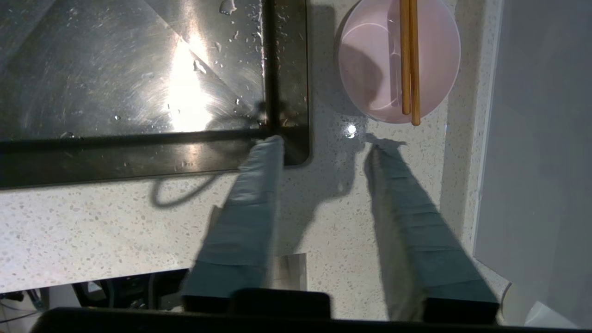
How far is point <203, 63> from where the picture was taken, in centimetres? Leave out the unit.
46.7
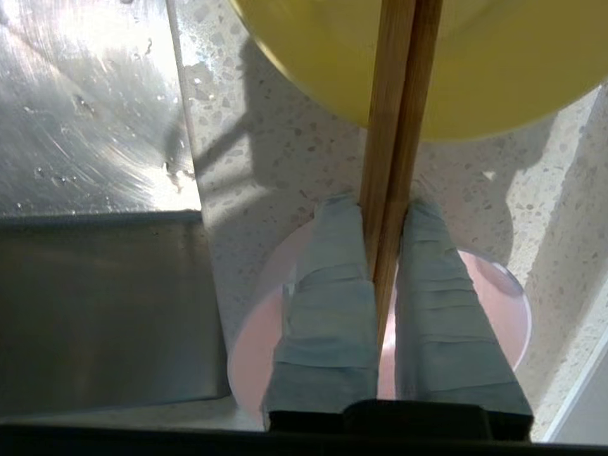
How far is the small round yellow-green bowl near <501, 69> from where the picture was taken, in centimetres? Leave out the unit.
12.0
